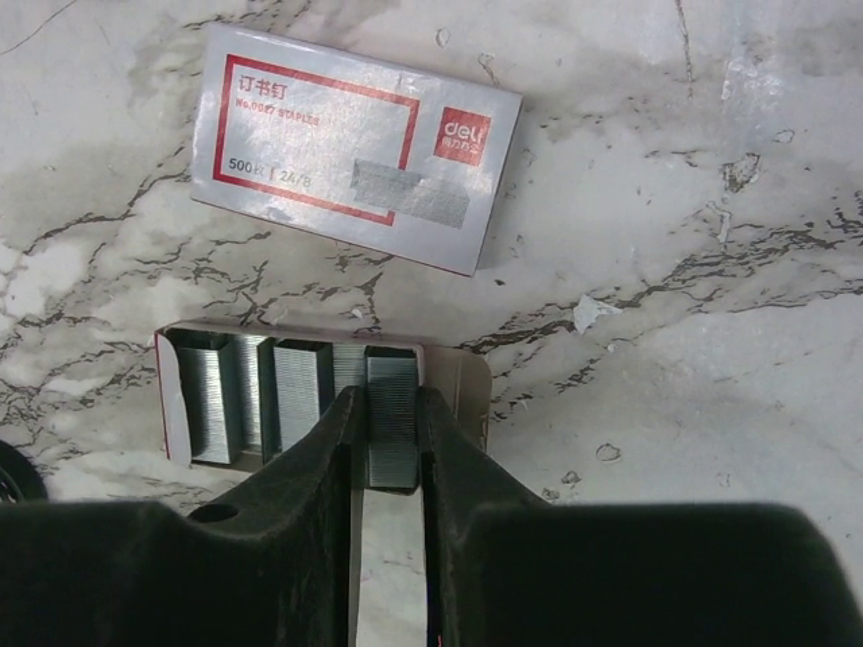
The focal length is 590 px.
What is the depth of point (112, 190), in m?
0.150
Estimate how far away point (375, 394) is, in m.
0.143
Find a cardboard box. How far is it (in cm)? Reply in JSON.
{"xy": [352, 144], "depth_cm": 12.5}
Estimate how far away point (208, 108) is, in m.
0.127
